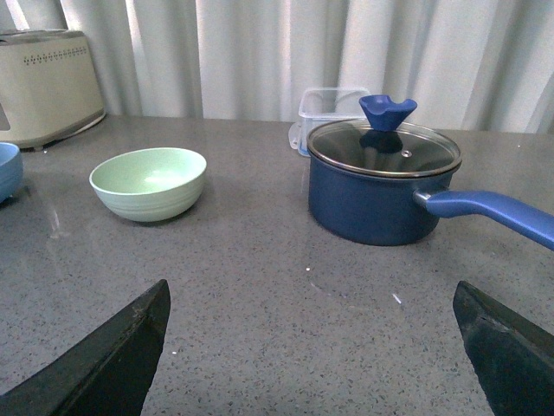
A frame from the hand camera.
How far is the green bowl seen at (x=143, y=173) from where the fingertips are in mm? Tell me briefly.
About 422 mm straight-line.

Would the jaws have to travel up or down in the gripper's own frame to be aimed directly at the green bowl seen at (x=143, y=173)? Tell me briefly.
It's down.

